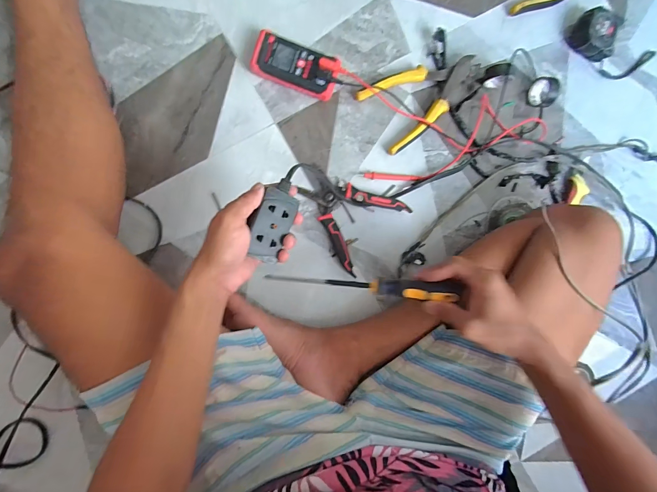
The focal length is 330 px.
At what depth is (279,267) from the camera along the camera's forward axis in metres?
0.487

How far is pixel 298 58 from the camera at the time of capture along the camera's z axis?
0.465 meters

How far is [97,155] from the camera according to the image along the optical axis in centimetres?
38.2

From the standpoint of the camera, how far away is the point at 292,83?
470mm

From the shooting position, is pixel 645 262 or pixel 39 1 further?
pixel 645 262

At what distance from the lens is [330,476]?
12.74 inches

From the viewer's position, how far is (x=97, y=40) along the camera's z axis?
1.496 feet

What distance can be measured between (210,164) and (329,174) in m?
0.175

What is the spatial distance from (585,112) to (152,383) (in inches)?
28.73

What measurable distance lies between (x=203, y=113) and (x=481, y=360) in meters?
0.498

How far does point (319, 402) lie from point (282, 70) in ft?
1.455

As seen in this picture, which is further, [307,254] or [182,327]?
[307,254]

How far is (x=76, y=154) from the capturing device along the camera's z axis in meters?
0.367

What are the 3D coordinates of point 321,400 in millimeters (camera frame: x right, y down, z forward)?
(-8, 181, 385)

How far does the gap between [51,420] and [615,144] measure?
0.987m

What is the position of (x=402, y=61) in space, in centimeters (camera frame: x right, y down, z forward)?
(11.6, -28.9, 51.3)

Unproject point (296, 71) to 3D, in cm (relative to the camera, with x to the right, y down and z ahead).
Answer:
(-4.6, -24.8, 46.7)

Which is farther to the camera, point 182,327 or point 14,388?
point 14,388

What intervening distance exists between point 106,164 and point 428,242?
44.7cm

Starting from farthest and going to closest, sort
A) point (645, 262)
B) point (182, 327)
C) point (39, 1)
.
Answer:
point (645, 262)
point (39, 1)
point (182, 327)

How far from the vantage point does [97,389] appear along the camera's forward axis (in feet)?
1.106

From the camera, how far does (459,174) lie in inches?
20.47

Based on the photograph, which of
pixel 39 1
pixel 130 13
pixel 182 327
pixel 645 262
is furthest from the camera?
pixel 645 262
